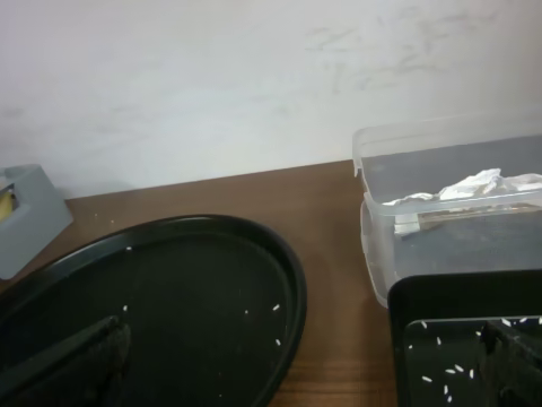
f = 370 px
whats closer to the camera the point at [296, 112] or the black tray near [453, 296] the black tray near [453, 296]
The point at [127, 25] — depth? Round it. 56 cm
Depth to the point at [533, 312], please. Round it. 27 cm
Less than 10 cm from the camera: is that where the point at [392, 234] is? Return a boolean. false
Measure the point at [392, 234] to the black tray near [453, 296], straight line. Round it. 7 cm
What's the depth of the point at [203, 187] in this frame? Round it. 64 cm
